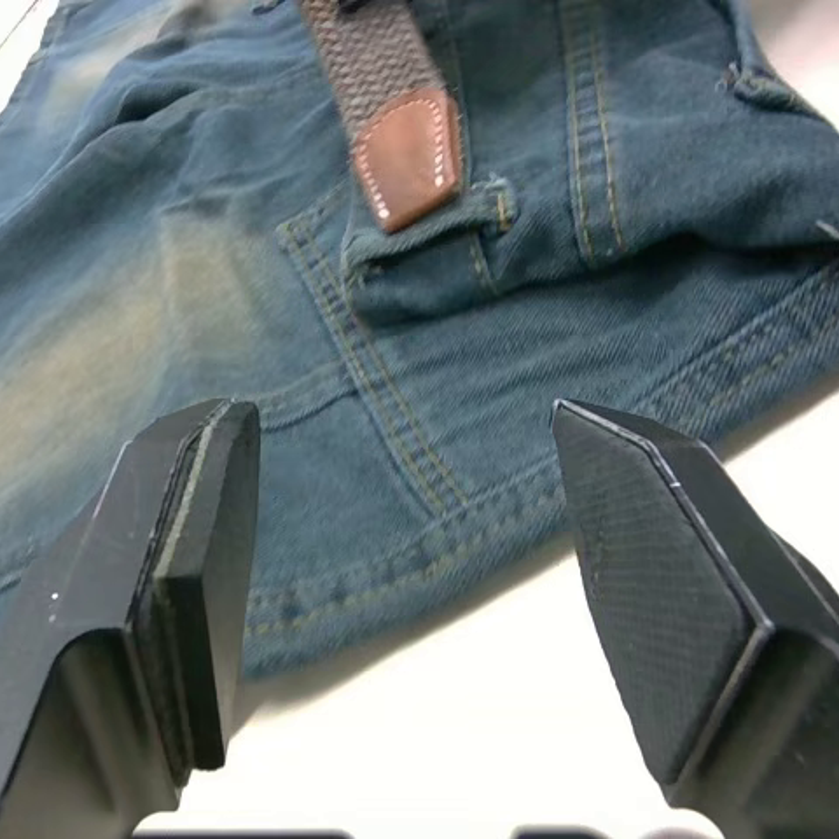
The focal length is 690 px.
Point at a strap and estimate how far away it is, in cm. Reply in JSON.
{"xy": [397, 105], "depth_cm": 20.2}
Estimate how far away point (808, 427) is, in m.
0.148
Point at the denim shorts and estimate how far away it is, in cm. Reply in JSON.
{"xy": [665, 245], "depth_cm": 16.9}
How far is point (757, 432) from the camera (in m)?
0.152
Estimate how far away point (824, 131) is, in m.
0.155
